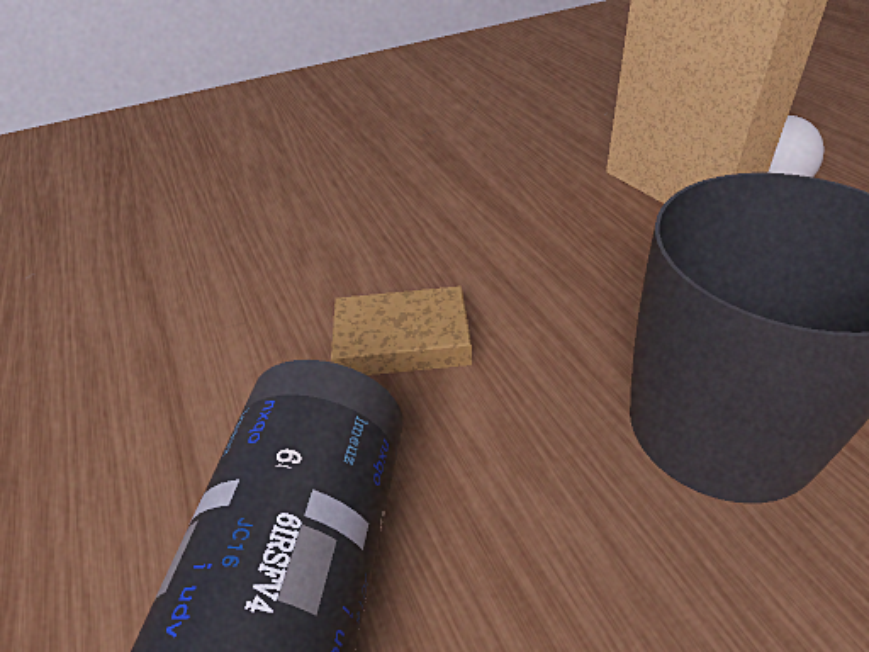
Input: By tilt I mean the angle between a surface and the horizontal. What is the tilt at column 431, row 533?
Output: roughly 0 deg
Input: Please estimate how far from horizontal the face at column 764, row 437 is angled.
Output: roughly 86 deg
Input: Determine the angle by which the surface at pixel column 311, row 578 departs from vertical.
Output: roughly 49 deg
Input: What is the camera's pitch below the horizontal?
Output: roughly 43 deg
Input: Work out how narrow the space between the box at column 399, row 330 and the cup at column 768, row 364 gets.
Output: roughly 2.5 inches
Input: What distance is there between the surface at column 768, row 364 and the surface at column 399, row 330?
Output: roughly 5.7 inches
